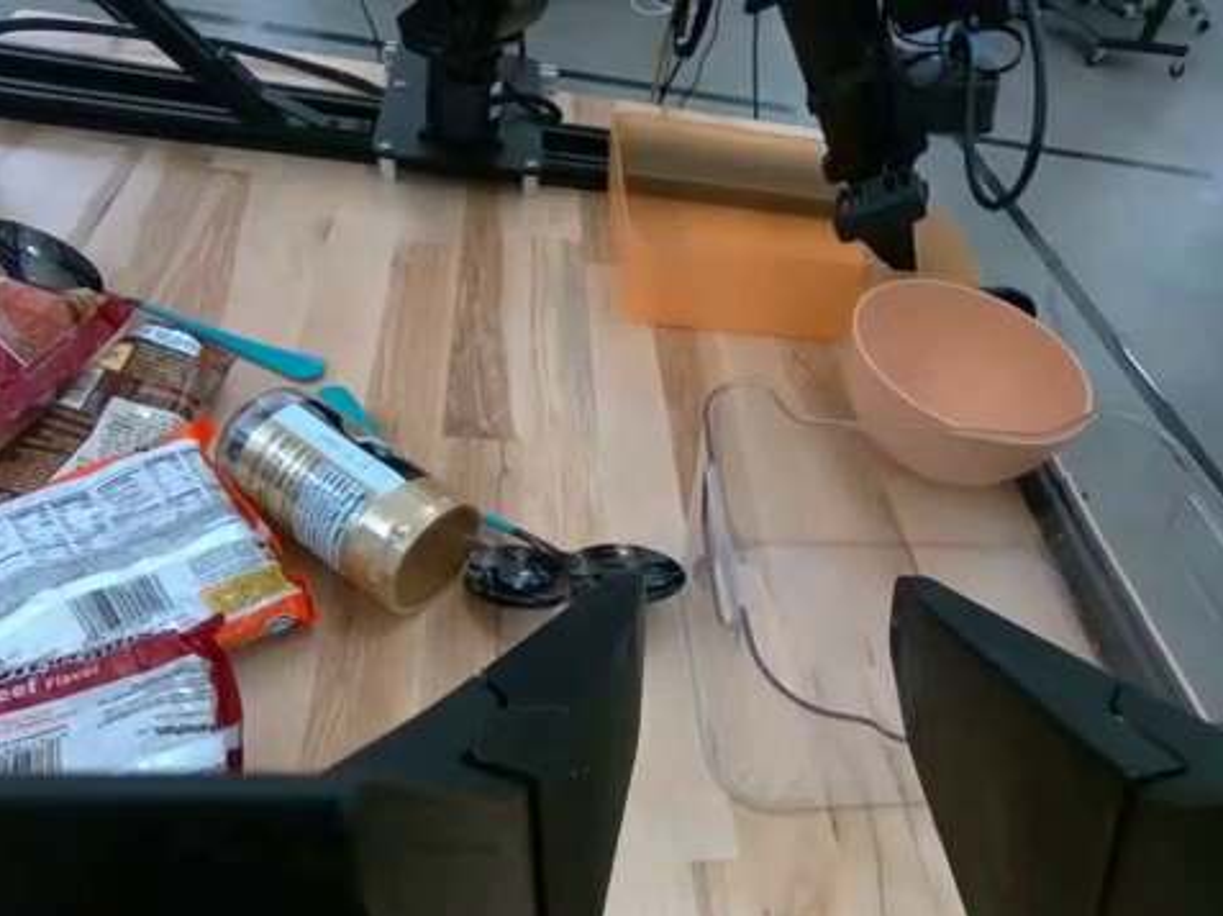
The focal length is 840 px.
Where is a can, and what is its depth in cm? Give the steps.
Position in the image: (360, 504)
Edge pixels: (237, 414), (456, 575)
Size in pixels = sqrt((456 - 237)^2 + (575 - 414)^2) = 272 px
True size: about 12.1 cm
Distance = focal length * true size / size in pixels = 840 * 12.1 / 272 = 37.4 cm
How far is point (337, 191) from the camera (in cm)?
60.5
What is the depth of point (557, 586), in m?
0.398
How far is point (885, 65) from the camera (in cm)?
50.9
